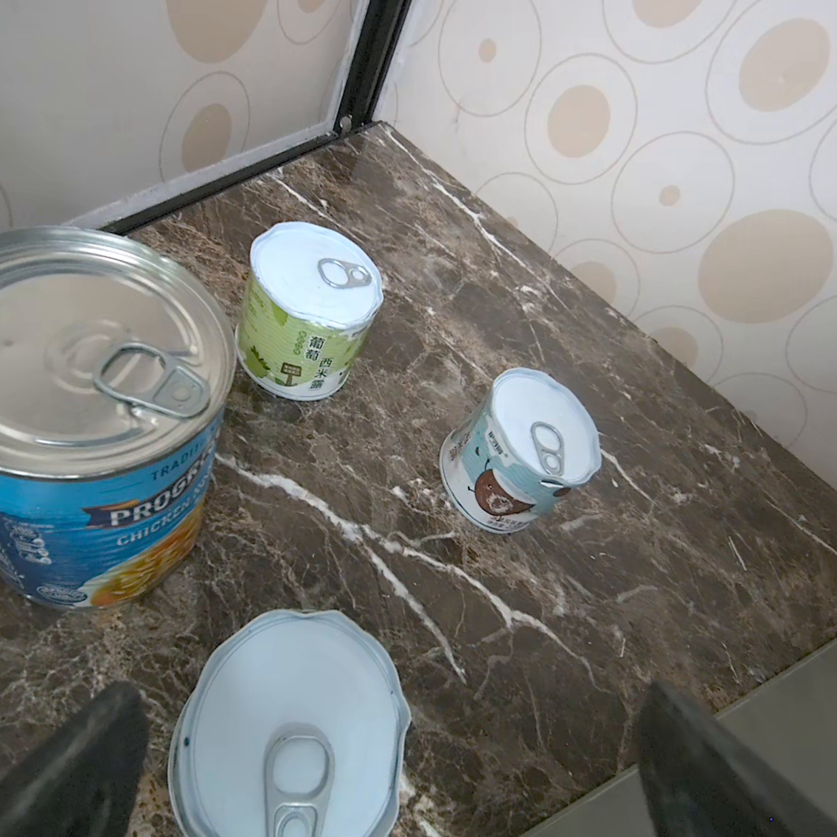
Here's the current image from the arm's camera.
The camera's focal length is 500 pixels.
Q1. Please, the length of the green can at (310, 312) in cm?
A1. 9.5

Q2. Please, the length of the blue can at (521, 450) in cm?
A2. 9.7

Q3. Let me know the depth of the white-lid can at (291, 748). (in cm)
A3. 15.6

Q4. From this vantage point, how far off is the green can at (310, 312) in cm?
A4. 25.6

Q5. How wide do my fingers need to spread to hold the blue can at (521, 450) in cm?
A5. 6.5

Q6. Give your best guess for how wide the green can at (310, 312) is. (in cm)
A6. 6.6

Q7. closer one? the Progresso can at (53, 389) / the blue can at (521, 450)
A7. Progresso can

